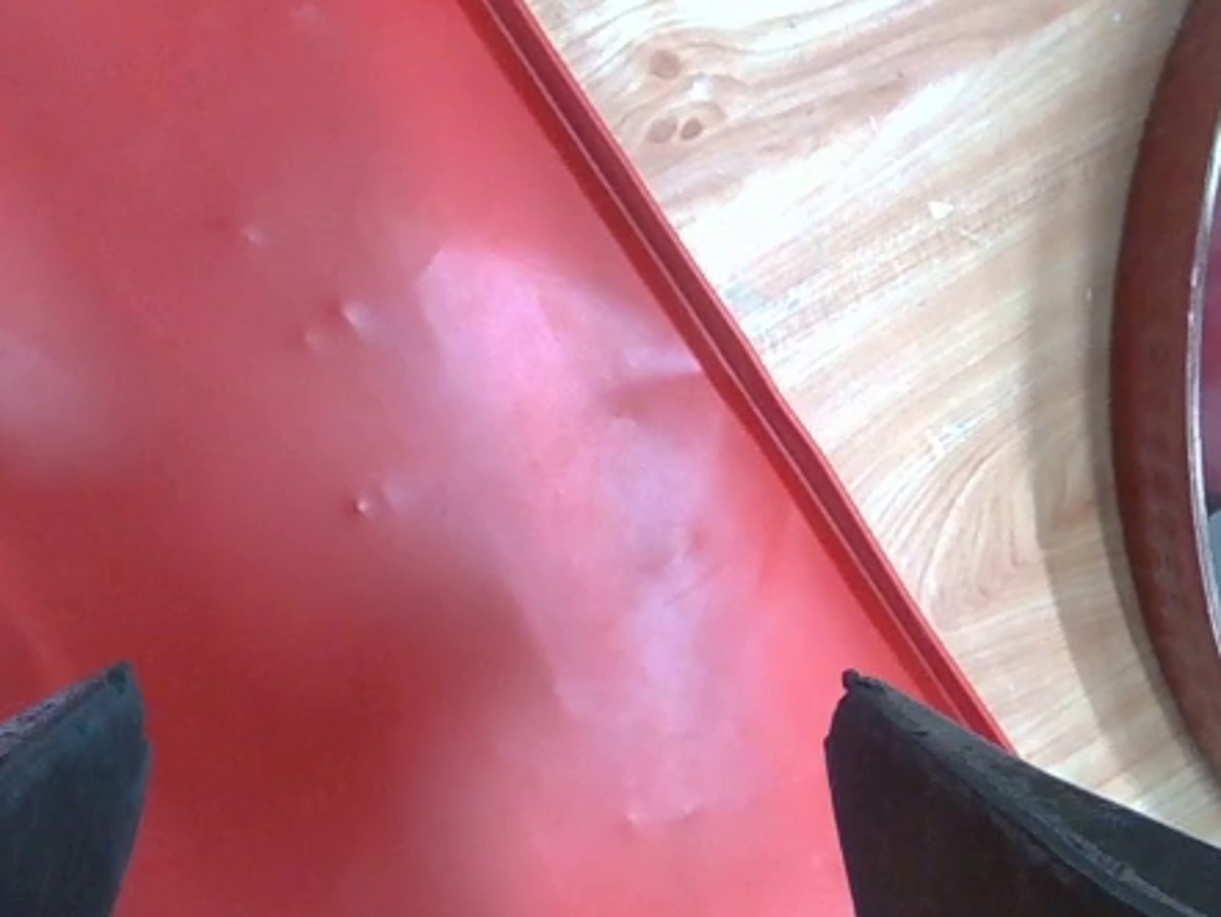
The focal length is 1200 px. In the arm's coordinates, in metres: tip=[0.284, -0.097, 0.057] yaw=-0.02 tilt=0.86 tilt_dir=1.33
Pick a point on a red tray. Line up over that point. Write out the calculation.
Red tray: at (64, 305)
Where the gripper would land: (411, 645)
Offset right in the image ≈ -0.053 m
Offset up in the image ≈ 0.052 m
Image right, in the arm's axes = (cos(yaw), sin(yaw)) = (cos(-0.02), sin(-0.02)) = (1.000, -0.020)
Image up, in the arm's axes = (-sin(yaw), cos(yaw)) = (0.020, 1.000)
Move = offset right * image right + offset up * image up = -0.053 * (1.000, -0.020) + 0.052 * (0.020, 1.000) = (-0.052, 0.053) m
Goal = tip + move = (0.284, -0.097) + (-0.052, 0.053) = (0.232, -0.044) m
Length of the move = sqrt((-0.052)^2 + 0.053^2) = 0.074 m
Lined up before moving (within 0.02 m)? 0.074 >= 0.02, so no
